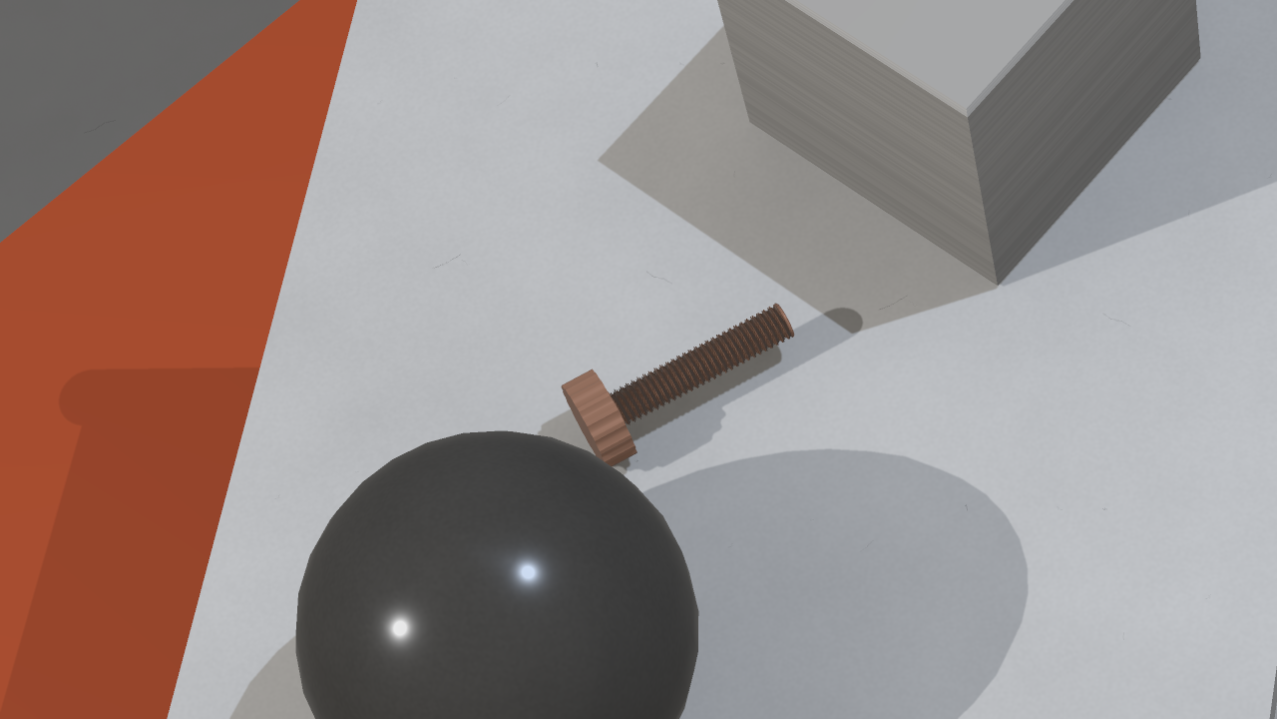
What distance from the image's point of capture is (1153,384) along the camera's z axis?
619 millimetres

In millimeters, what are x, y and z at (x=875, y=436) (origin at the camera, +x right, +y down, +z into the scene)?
(35, 12, 623)

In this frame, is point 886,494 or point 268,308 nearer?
point 886,494

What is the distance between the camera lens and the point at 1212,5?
0.65 m

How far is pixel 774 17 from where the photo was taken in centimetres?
61.1

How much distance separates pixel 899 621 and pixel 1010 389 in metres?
0.04

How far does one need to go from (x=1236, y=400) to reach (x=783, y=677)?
79 mm

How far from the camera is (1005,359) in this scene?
2.051 ft

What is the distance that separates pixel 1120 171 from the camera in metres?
0.64

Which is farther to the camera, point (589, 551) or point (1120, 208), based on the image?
point (1120, 208)

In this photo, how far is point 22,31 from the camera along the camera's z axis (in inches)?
79.13

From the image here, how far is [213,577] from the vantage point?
0.63 meters

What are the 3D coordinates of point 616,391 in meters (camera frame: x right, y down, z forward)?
(-0.003, 0.005, 0.623)

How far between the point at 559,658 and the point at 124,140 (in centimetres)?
143.7

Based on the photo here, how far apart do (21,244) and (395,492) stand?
0.47 m

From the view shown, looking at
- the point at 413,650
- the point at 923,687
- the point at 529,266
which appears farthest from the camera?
the point at 529,266

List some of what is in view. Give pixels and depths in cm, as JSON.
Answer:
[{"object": "ball", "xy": [497, 591], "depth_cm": 55.8}]

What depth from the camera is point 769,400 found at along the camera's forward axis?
628 mm
